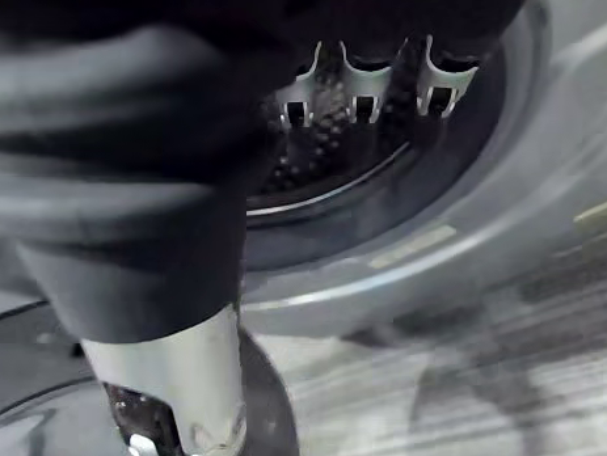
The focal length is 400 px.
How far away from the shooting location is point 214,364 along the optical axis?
74 mm

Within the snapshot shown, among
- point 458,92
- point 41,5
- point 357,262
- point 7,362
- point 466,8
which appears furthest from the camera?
point 357,262

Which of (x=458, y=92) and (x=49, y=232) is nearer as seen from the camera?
(x=49, y=232)

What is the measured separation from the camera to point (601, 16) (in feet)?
0.57

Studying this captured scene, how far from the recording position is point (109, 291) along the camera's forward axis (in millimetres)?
64

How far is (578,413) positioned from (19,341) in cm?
58.1

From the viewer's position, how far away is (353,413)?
2.131ft

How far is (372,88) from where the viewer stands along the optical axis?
143mm

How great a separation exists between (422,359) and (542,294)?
19.7cm

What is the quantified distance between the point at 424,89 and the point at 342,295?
298 mm

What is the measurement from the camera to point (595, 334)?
0.47m

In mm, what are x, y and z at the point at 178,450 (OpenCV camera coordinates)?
(-28, 51, 89)

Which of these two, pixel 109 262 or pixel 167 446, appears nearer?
pixel 109 262

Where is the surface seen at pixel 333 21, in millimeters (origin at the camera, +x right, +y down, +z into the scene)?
(5, -34, 68)

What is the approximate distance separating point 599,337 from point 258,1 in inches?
22.91

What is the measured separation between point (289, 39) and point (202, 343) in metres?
0.06

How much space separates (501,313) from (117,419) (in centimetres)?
56.9

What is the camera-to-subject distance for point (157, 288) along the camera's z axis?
0.208ft

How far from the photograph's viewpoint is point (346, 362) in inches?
27.02

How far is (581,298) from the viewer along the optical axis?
19.41 inches

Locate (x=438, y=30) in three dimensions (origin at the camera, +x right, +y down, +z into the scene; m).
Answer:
(0.025, -0.036, 0.073)

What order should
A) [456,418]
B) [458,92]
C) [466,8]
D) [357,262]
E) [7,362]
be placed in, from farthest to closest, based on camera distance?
[456,418], [357,262], [7,362], [458,92], [466,8]

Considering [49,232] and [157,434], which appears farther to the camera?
[157,434]
